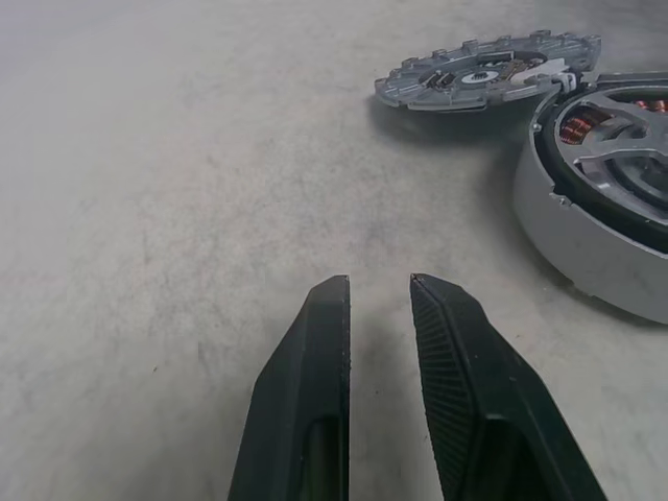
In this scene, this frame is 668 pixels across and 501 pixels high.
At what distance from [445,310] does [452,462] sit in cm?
2.5

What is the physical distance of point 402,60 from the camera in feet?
0.663

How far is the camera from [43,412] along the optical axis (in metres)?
0.105

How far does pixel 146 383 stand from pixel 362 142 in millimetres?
111

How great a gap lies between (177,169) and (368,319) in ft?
0.338

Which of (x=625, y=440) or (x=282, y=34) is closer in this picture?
(x=625, y=440)

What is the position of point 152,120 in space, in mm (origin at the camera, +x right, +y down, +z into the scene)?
(-84, -62, 192)

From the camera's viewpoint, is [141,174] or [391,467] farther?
[141,174]

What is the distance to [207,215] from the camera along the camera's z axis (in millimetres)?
145

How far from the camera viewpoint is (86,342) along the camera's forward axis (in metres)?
0.117

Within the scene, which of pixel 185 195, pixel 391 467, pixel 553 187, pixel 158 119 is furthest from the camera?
pixel 158 119

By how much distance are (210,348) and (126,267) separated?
0.150 feet

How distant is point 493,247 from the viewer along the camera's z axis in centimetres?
12.1

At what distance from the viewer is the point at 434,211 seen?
0.437 feet

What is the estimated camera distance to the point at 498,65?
16.6 centimetres

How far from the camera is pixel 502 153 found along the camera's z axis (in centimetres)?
14.7

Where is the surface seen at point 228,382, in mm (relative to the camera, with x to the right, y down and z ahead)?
(-27, 33, 105)

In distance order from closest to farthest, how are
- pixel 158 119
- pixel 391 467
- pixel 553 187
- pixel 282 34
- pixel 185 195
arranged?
pixel 391 467
pixel 553 187
pixel 185 195
pixel 158 119
pixel 282 34

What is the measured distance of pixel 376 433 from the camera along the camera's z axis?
0.087 metres

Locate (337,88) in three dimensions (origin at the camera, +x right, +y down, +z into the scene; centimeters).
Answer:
(0.2, -7.6, 19.0)

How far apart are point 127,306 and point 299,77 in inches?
5.32

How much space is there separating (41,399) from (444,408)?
0.340 ft

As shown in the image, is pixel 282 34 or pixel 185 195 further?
pixel 282 34
